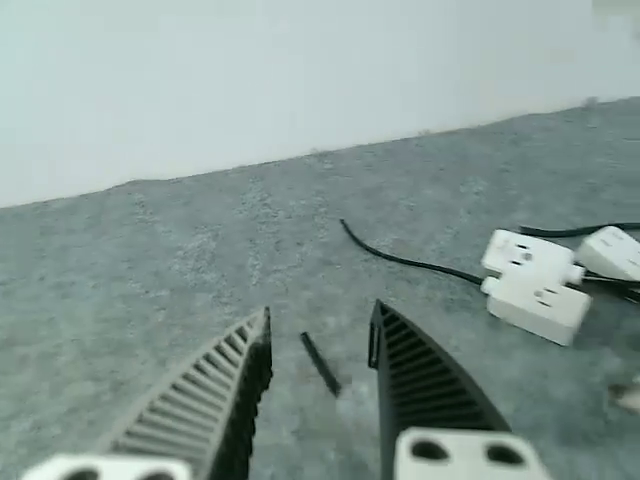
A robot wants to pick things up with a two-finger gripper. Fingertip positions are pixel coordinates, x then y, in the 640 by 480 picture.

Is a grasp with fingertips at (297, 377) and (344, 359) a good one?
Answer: Yes

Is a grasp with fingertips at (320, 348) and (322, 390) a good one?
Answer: No

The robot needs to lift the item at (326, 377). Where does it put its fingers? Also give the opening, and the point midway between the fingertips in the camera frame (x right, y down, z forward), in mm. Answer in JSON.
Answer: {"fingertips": [[297, 377], [339, 354]], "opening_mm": 28, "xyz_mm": [0, 71, 258]}

